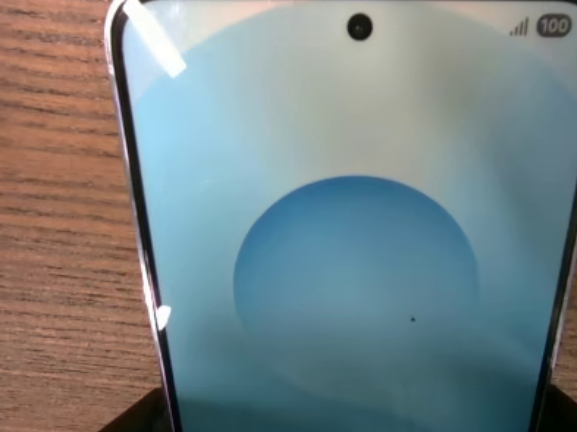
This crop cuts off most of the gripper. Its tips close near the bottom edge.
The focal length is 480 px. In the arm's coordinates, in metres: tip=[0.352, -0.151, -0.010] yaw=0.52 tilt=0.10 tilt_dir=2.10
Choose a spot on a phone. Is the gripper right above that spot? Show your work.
Phone: pixel (363, 121)
Spot straight below the gripper: (348, 413)
Gap right in the image ≈ 0.002 m
Gap up in the image ≈ 0.058 m
Image right, in the arm's axes = (cos(yaw), sin(yaw)) = (cos(0.52), sin(0.52)) = (0.868, 0.497)
Image up, in the arm's axes = (-sin(yaw), cos(yaw)) = (-0.497, 0.868)
Move = gap right × image right + gap up × image up = 0.002 × (0.868, 0.497) + 0.058 × (-0.497, 0.868) = (-0.027, 0.051) m
New position = tip + move = (0.352, -0.151) + (-0.027, 0.051) = (0.325, -0.100) m
Distance to move = √((-0.027)² + 0.051²) = 0.058 m
Lined up (within 0.02 m)? 0.058 ≥ 0.02, so no
